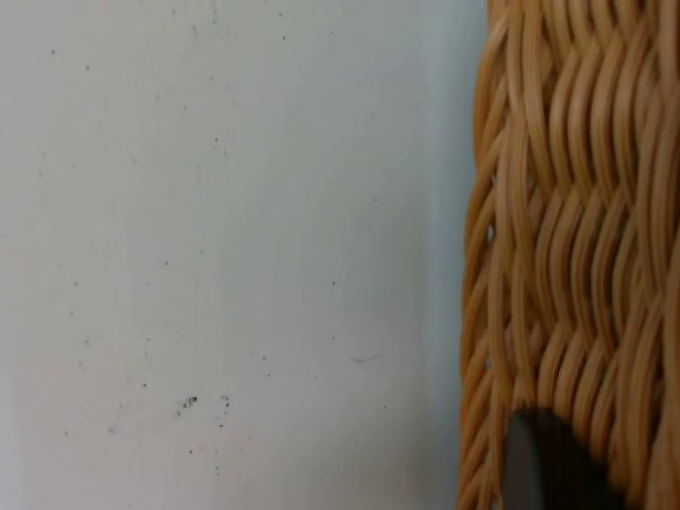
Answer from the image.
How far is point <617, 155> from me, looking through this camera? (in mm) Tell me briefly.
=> 110 millimetres.
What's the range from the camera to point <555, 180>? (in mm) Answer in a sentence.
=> The depth is 123 millimetres.
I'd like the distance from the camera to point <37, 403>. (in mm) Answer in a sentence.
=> Point <37, 403> sits about 154 millimetres away.
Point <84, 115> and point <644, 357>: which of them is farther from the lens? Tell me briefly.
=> point <84, 115>
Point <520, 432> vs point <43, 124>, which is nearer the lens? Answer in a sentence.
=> The nearer one is point <520, 432>.
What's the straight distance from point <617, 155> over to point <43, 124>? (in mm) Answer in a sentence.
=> The distance is about 123 millimetres.
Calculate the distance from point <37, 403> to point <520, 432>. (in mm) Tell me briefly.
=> Around 111 millimetres.
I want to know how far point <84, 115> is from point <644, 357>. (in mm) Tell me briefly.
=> Somewhere around 130 millimetres.
